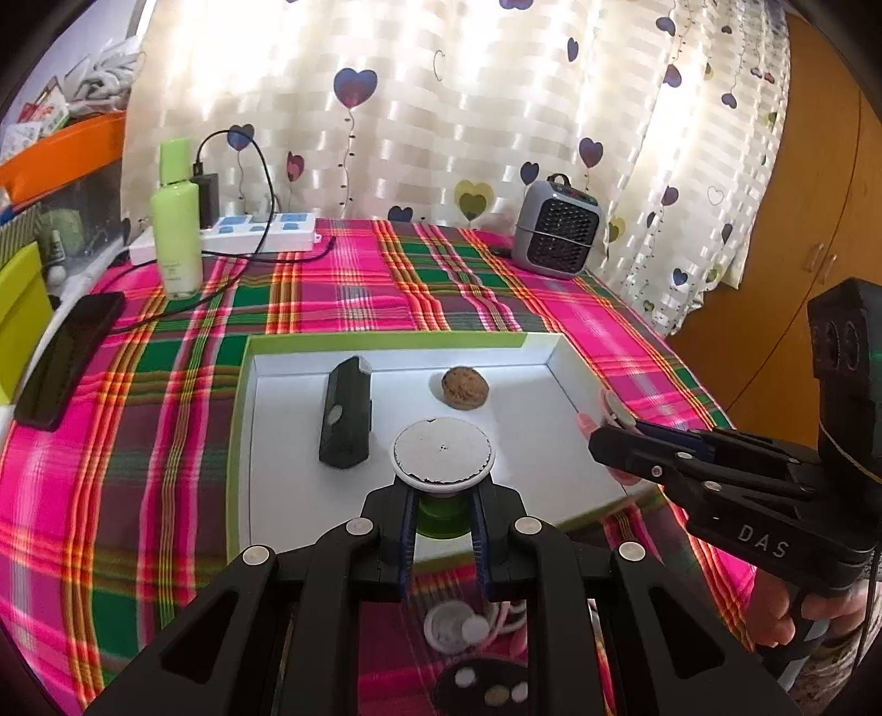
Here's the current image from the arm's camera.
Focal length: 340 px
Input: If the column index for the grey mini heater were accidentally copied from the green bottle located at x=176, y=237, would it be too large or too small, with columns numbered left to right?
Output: Too small
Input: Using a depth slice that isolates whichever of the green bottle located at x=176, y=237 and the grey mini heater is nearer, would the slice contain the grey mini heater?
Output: No
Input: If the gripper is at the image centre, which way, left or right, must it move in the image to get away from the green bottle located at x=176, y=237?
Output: Right
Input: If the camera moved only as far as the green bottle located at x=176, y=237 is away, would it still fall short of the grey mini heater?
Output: Yes
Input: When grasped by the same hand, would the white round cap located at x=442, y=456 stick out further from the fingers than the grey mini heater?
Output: No
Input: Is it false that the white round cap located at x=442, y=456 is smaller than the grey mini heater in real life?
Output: No
